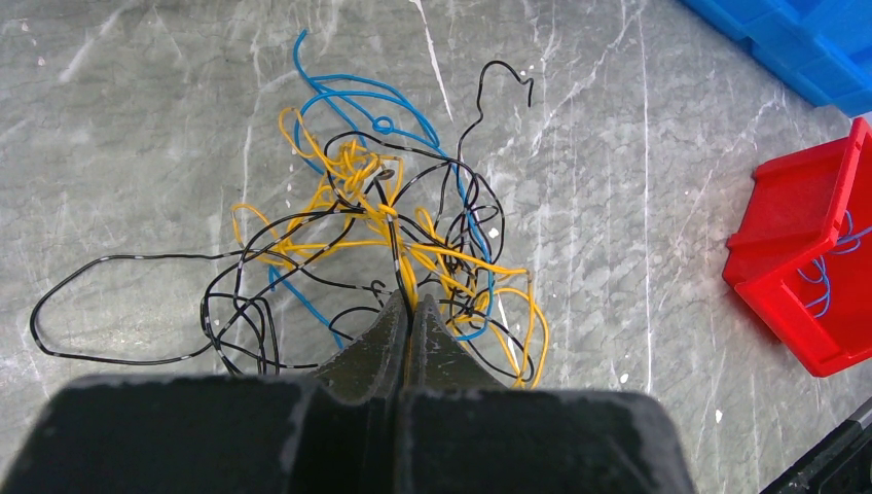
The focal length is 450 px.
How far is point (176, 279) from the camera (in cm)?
20.3
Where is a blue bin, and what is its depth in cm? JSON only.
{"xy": [806, 36], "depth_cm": 39.9}
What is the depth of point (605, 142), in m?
0.340
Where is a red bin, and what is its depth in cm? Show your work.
Pixel: (812, 184)
Edge pixels: (797, 152), (797, 357)
Size in pixels = 357 - 152 = 205 px
True size ≈ 17.8 cm
Distance = focal length · true size / size in pixels = 450 · 17.8 / 205 = 39.1 cm
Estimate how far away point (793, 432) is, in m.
0.386
